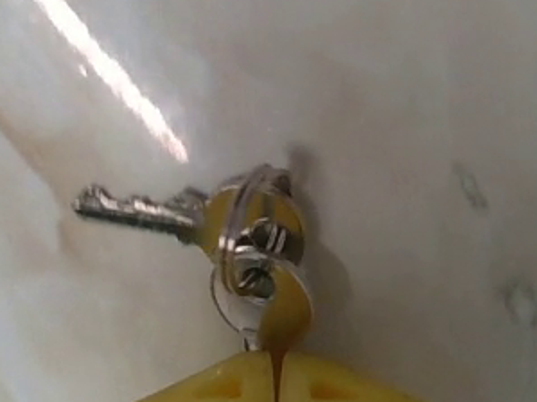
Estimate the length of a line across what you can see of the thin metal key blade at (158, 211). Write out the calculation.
True size ~ 1.6 cm
Endpoints: (82, 192), (200, 222)
Size in pixels = sqrt((200 - 82)**2 + (222 - 192)**2) = 122 px
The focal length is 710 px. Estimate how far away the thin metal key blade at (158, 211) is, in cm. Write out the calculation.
Distance = focal length * true size / size in pixels = 710 * 1.6 / 122 = 9.3 cm
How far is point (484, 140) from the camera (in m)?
0.08
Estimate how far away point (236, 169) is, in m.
0.09
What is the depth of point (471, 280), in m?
0.09
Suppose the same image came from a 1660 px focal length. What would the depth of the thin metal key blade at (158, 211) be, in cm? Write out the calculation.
Distance = focal length * true size / size in pixels = 1660 * 1.6 / 122 = 21.8 cm
